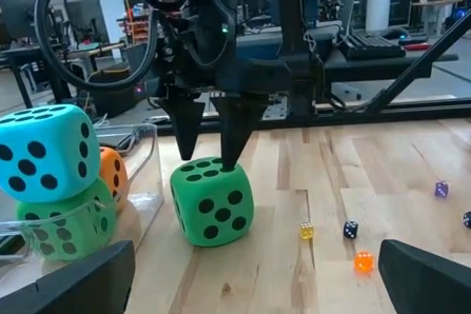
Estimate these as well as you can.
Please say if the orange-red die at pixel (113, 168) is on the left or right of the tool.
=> Left
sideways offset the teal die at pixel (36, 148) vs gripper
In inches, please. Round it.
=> 7 inches left
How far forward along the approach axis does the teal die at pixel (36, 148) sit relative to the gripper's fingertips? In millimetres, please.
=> 205 millimetres
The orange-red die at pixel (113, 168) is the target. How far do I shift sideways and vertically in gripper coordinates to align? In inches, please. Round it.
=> 7 inches left, 3 inches down
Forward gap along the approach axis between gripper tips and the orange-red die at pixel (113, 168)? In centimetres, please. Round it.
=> 35 centimetres
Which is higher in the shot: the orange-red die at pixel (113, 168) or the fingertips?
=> The orange-red die at pixel (113, 168)
